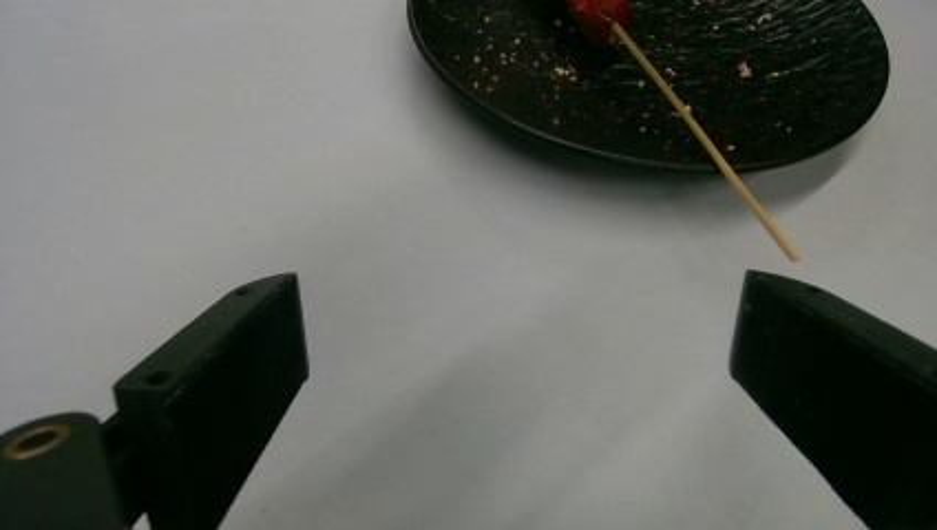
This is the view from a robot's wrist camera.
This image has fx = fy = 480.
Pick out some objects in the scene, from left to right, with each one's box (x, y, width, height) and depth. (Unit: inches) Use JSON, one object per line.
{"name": "black plate", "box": [409, 0, 479, 172], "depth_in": 8.1}
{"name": "wooden skewer", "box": [612, 22, 188, 241], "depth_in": 6.2}

